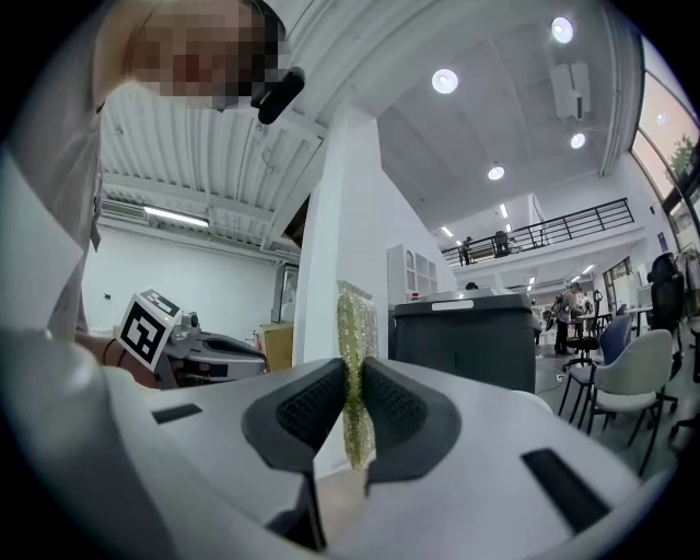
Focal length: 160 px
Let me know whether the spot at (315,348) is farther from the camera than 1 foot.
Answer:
yes
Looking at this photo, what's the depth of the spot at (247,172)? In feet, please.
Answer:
5.5 feet
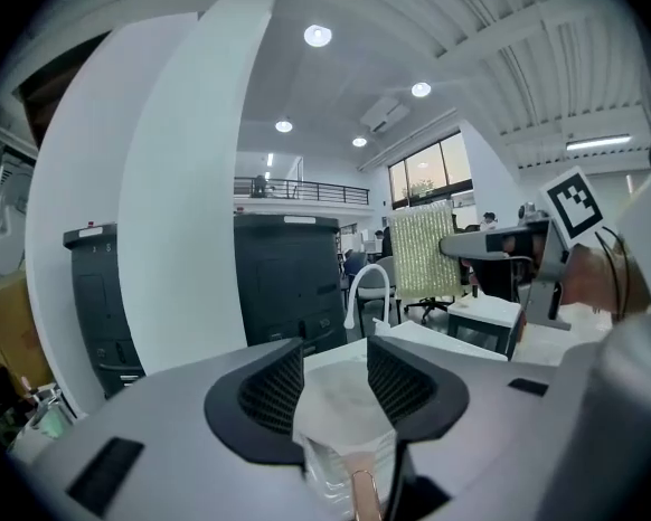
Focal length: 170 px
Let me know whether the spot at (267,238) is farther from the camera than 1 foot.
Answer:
yes
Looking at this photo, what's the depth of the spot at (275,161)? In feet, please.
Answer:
16.9 feet
